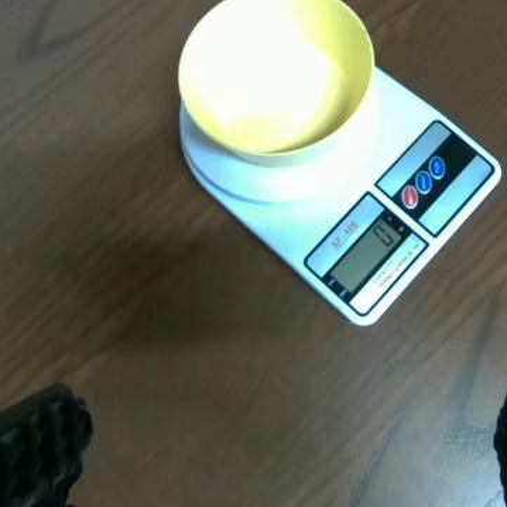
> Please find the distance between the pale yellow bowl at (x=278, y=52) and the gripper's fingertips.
roughly 0.287m
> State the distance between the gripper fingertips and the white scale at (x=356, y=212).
roughly 0.230m
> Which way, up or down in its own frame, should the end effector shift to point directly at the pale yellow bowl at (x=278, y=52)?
up
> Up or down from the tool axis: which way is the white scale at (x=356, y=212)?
down
